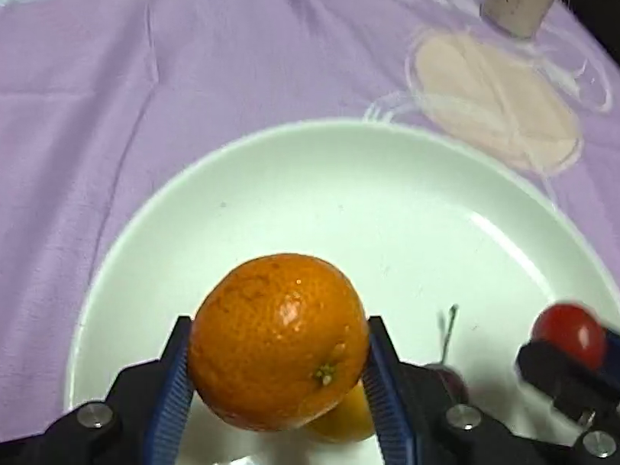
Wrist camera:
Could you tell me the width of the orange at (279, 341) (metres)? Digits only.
0.039

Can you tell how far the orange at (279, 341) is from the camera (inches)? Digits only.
3.5

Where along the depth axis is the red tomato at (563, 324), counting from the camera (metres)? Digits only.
0.138

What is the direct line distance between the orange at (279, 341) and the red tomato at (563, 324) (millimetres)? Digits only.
112

